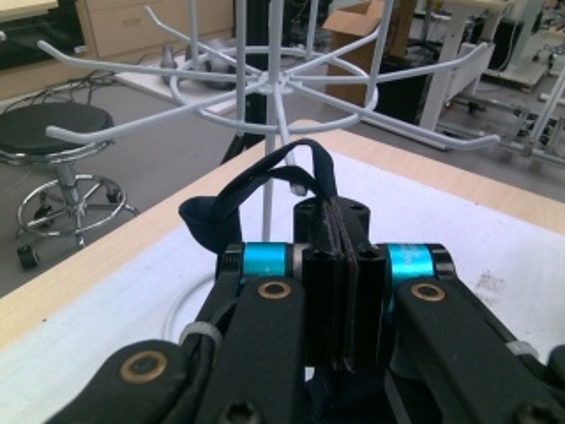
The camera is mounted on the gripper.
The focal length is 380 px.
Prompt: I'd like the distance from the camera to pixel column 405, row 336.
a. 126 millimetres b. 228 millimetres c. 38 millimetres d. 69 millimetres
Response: d

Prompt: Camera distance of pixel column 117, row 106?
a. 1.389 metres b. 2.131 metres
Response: b

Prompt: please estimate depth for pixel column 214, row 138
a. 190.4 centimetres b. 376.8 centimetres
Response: a

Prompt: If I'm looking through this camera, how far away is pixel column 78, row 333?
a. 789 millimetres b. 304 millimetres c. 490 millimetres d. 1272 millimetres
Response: b

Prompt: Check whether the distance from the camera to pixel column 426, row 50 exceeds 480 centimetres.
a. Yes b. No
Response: b

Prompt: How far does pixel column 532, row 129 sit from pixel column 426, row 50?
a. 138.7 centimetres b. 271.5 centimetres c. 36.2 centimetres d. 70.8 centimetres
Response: a

